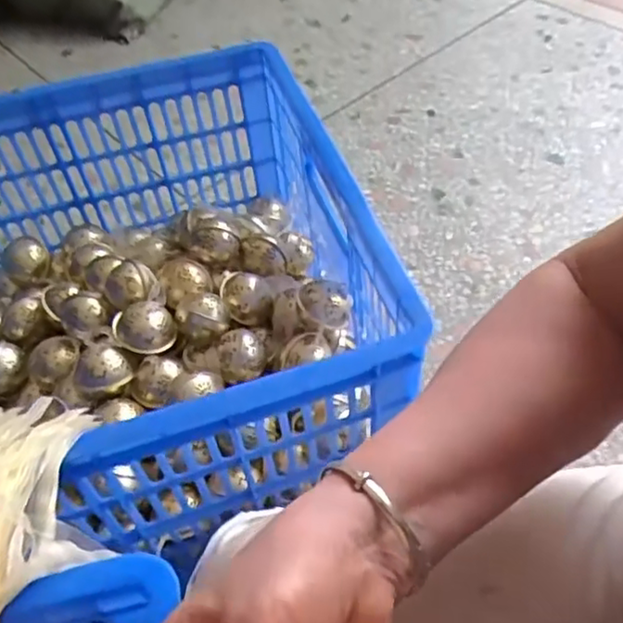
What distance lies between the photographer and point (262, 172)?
881 mm

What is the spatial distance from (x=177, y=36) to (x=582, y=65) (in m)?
0.930

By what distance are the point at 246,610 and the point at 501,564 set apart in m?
0.175

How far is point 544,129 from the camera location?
1.273 m

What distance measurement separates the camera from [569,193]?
1.144 m

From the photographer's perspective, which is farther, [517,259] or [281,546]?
[517,259]

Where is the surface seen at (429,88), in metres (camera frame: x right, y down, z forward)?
(0.249, -0.469, 1.361)

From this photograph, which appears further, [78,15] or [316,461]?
[78,15]

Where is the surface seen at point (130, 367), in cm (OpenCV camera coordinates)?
(-17.7, 5.4, 65.9)

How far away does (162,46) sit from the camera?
1.558 meters

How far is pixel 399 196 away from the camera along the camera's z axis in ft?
3.869

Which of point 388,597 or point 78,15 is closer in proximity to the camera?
point 388,597

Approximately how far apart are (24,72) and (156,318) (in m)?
1.131

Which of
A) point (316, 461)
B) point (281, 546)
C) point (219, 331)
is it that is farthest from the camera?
point (219, 331)

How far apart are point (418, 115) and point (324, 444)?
0.912 m

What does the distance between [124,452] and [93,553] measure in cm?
7.2

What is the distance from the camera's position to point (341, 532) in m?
0.251

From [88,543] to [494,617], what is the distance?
9.61 inches

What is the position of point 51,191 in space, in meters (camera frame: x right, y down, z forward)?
(-0.316, -0.147, 0.810)

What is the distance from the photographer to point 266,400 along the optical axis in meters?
0.479

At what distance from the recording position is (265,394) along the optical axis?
1.565 feet

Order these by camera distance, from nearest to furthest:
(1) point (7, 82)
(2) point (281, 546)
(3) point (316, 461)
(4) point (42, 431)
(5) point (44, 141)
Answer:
(2) point (281, 546) < (4) point (42, 431) < (3) point (316, 461) < (5) point (44, 141) < (1) point (7, 82)

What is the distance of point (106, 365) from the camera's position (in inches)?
25.12
